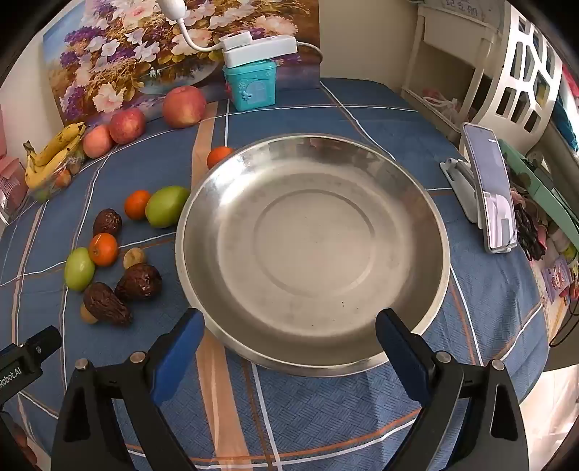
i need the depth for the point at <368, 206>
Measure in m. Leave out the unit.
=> 0.215
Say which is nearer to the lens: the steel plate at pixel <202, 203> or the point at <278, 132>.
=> steel plate at pixel <202, 203>
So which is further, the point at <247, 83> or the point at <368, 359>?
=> point at <247, 83>
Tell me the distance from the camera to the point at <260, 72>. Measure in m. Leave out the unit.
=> 0.263
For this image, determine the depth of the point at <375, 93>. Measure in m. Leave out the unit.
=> 0.375
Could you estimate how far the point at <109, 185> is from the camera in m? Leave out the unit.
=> 0.244
